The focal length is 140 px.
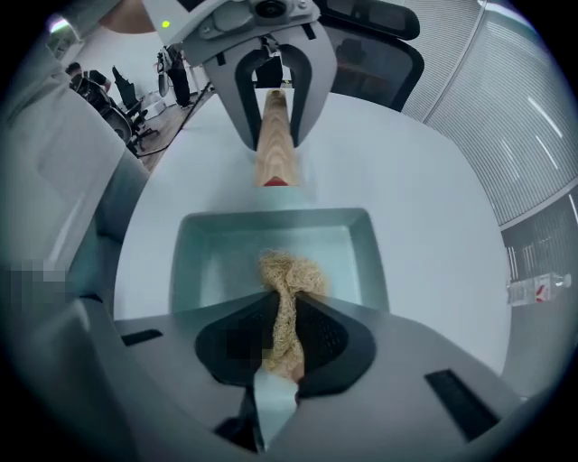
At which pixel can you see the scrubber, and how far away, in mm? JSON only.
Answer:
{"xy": [290, 280], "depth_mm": 109}

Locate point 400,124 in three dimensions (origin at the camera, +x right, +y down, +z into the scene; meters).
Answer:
(0.292, -0.278, 0.250)

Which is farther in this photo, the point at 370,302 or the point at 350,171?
the point at 350,171

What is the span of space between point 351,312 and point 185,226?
133 mm

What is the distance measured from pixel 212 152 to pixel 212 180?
5.7 cm

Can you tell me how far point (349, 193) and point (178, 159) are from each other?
26.4 cm

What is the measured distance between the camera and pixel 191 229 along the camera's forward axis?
0.338 feet

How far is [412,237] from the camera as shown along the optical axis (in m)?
0.137

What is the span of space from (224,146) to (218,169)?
4.9 cm

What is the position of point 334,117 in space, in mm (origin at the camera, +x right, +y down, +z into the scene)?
(87, -222, 223)

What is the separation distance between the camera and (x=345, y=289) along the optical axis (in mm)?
113

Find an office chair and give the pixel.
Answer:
[380,35]

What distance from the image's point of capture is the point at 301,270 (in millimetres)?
113

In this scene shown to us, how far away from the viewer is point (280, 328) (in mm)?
94

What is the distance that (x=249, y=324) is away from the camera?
0.065 meters

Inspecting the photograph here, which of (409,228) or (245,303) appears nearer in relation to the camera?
(245,303)

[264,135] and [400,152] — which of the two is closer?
[264,135]

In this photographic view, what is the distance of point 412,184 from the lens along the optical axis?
17.0cm

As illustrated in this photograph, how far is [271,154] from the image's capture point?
0.352 ft
